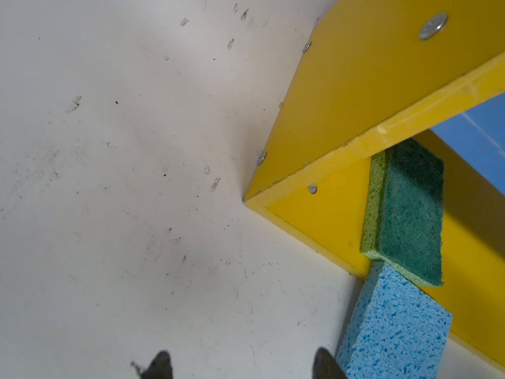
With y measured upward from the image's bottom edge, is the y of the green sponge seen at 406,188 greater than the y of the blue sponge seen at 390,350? Yes
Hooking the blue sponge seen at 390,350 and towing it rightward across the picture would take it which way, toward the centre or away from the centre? Away from the centre
